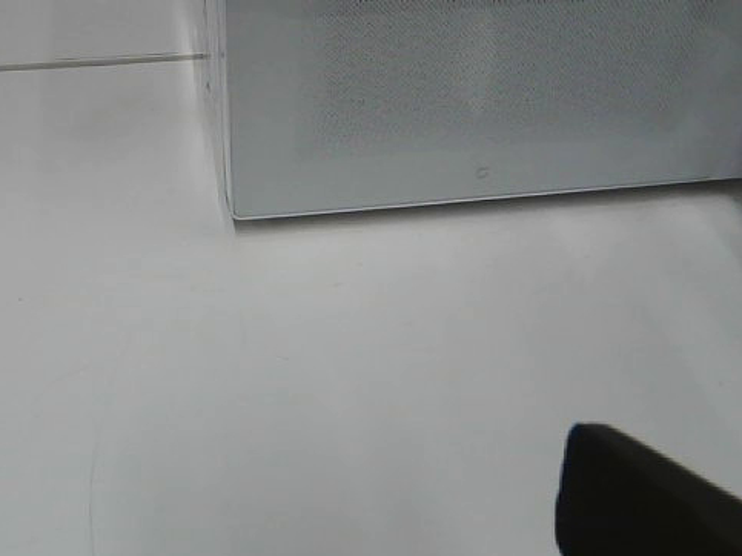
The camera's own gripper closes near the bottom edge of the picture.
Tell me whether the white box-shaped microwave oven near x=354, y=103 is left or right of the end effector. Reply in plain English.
The side of the gripper that the white box-shaped microwave oven near x=354, y=103 is on is the right.
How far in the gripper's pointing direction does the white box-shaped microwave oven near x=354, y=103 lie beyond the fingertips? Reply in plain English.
In the gripper's forward direction, the gap from the tips to the white box-shaped microwave oven near x=354, y=103 measures 393 mm.
